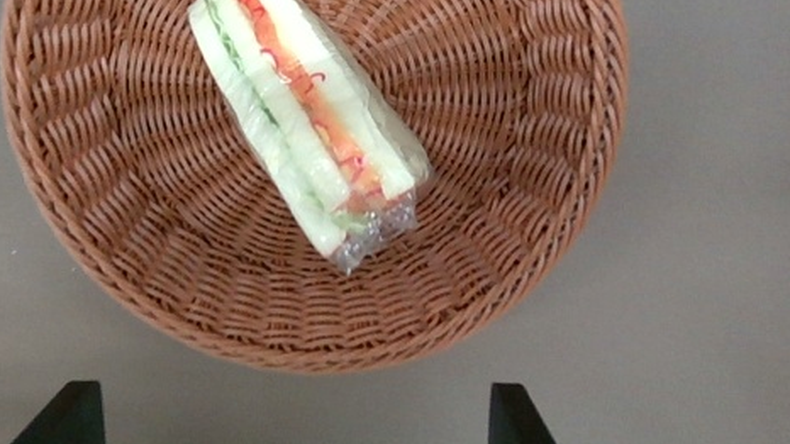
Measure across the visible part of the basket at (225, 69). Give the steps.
True size ~ 28.8 cm
Edges: (2, 69), (626, 69)
Size in pixels = 626 - 2 = 624 px
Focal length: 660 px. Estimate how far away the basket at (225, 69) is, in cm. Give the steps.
Depth = focal length * true size / size in pixels = 660 * 28.8 / 624 = 30.5 cm
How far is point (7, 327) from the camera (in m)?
0.41
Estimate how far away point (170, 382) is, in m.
0.42
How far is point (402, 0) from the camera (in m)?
0.33
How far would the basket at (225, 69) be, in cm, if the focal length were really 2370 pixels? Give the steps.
Depth = focal length * true size / size in pixels = 2370 * 28.8 / 624 = 109.4 cm
